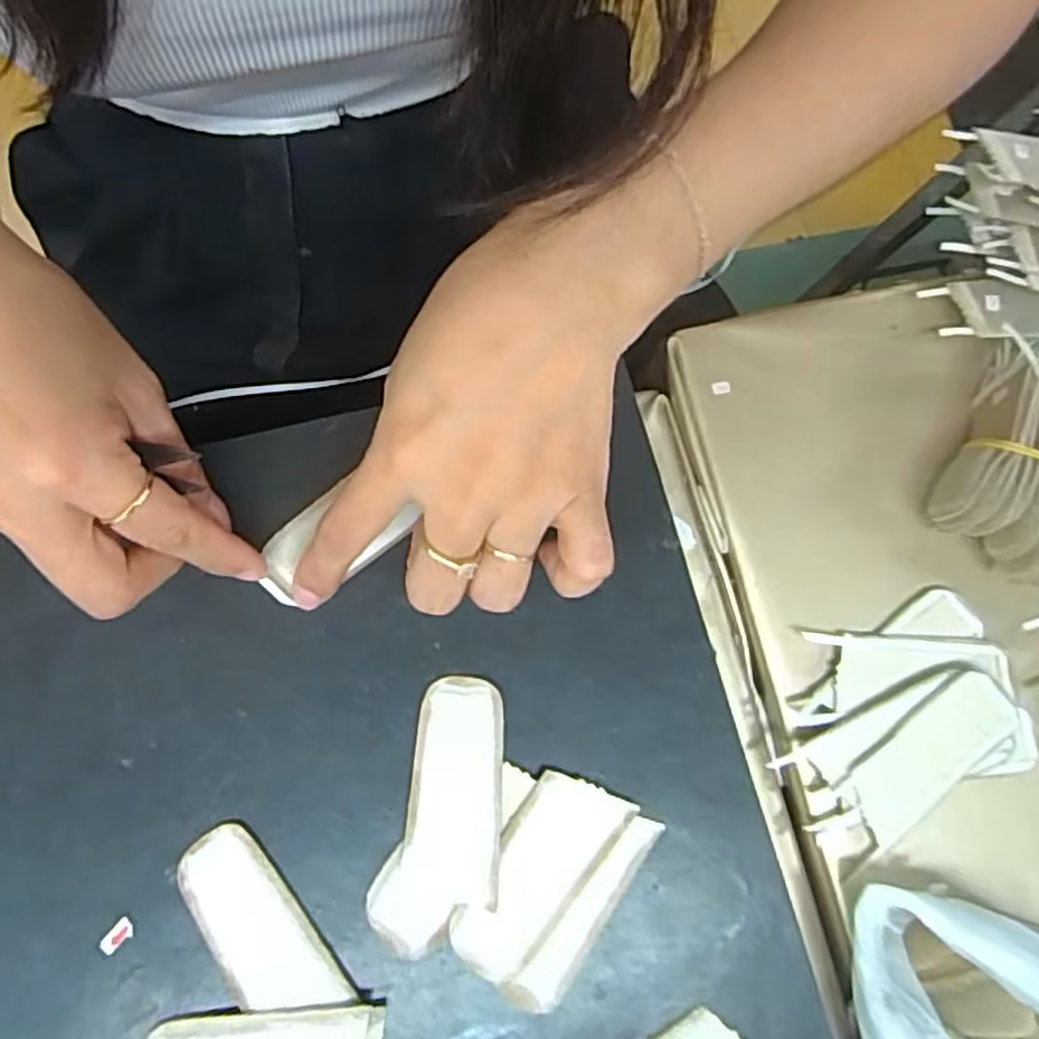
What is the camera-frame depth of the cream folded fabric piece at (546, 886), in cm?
26.0
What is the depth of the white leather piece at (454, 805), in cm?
26.6
